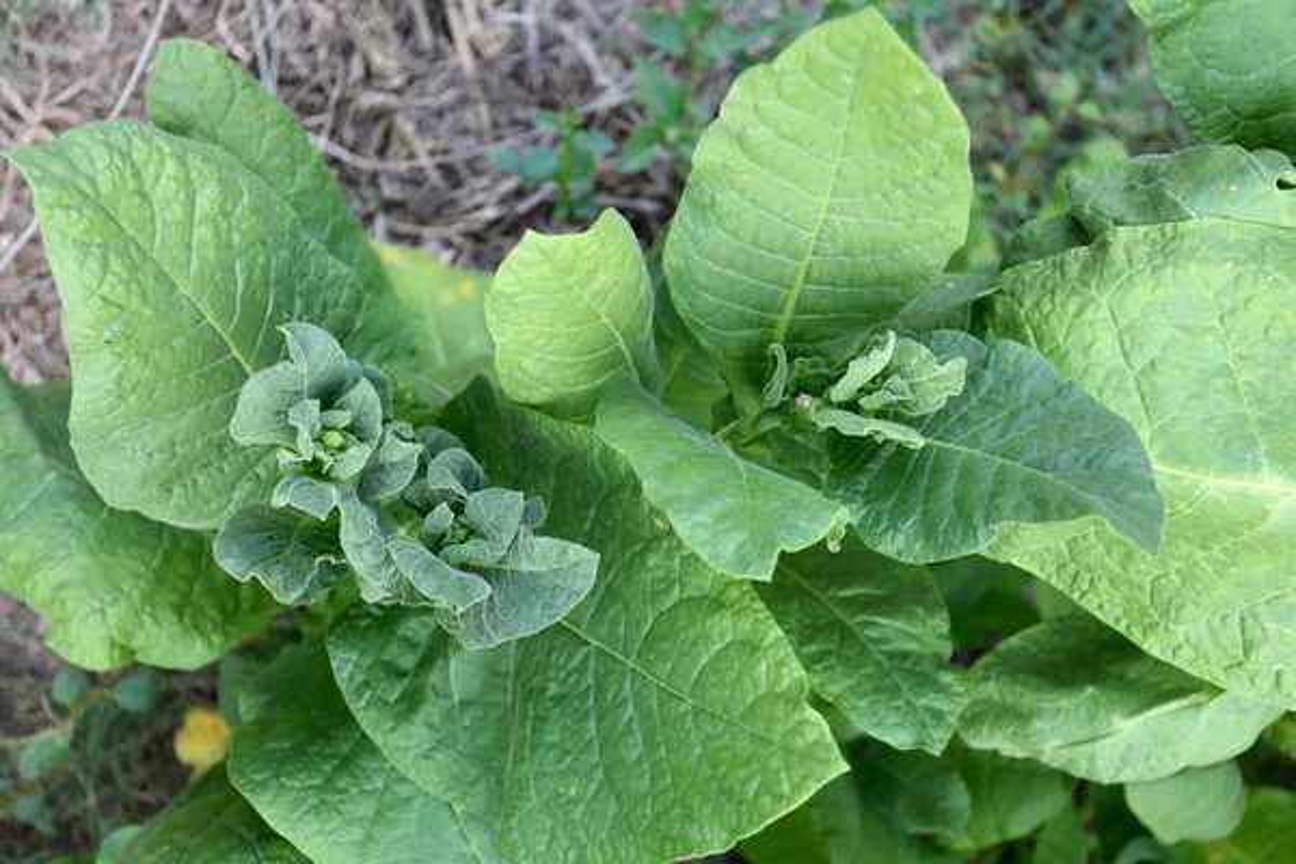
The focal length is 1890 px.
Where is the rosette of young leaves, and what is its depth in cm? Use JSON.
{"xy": [318, 471], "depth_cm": 78.8}
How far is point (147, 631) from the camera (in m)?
0.928
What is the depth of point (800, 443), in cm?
85.8
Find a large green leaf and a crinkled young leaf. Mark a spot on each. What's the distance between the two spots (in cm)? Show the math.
Large green leaf: pixel (171, 307), depth ≈ 81.3 cm
Crinkled young leaf: pixel (999, 461), depth ≈ 77.1 cm
Difference across the image ≈ 35.4 cm
Depth difference = 81.3 − 77.1 = 4.2 cm
Distance = √(difference across the image² + depth difference²) = √(35.4² + 4.2²) = 35.6 cm
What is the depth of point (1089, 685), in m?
0.954
